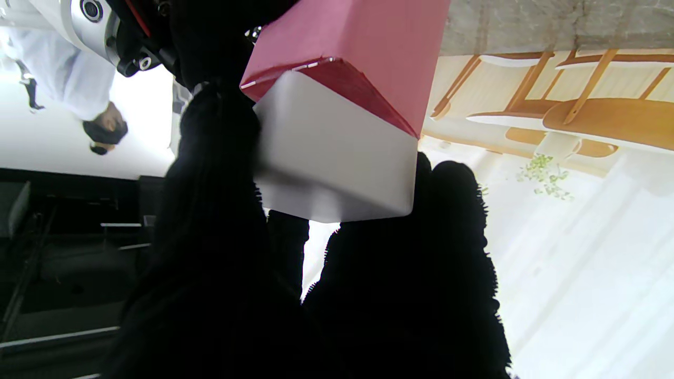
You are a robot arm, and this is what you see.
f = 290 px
**In this picture, how far from the camera is the surface at (42, 220)? (Unit: m)**
3.115

**Tell me: the surface at (584, 341) or the surface at (112, 168), which is nearer the camera?**
surface at (584, 341)

**Tell me if the surface at (555, 33) is nearer to the camera than 0.9 metres. Reply YES or NO.**
YES

**How far off is the surface at (593, 315) from whoever took this picture? (Unit: m)**
0.285

**What's nearer the camera in this picture, the surface at (579, 20) or the surface at (75, 149)?**
surface at (579, 20)

